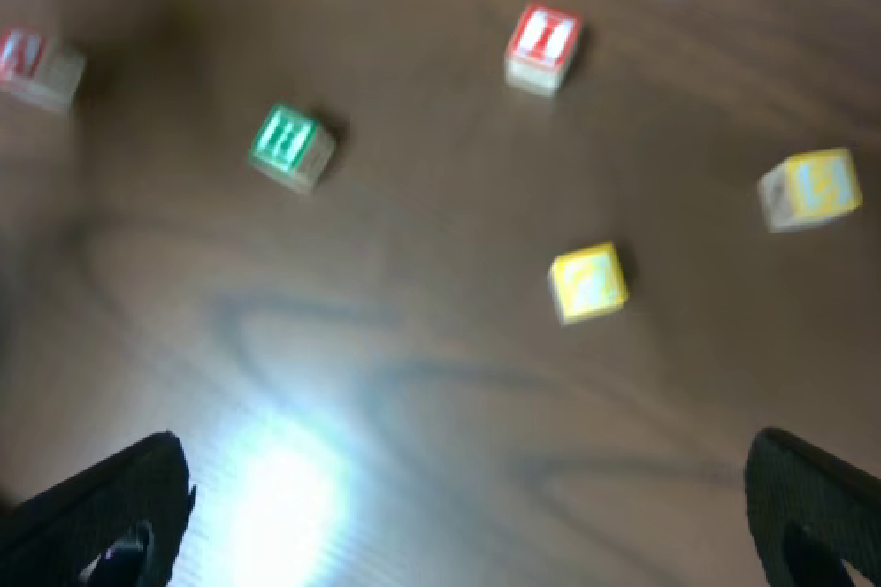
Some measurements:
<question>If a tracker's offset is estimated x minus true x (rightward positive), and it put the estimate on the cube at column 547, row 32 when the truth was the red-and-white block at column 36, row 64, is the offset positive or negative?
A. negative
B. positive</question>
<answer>B.</answer>
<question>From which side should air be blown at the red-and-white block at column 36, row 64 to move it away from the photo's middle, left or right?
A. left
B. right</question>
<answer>B.</answer>
